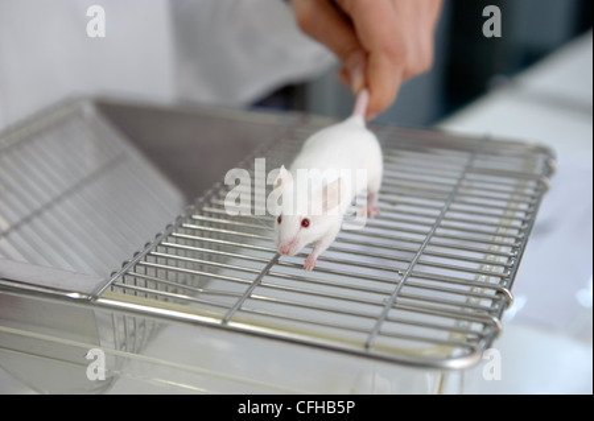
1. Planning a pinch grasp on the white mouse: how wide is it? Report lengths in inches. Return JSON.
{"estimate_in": 1.4}
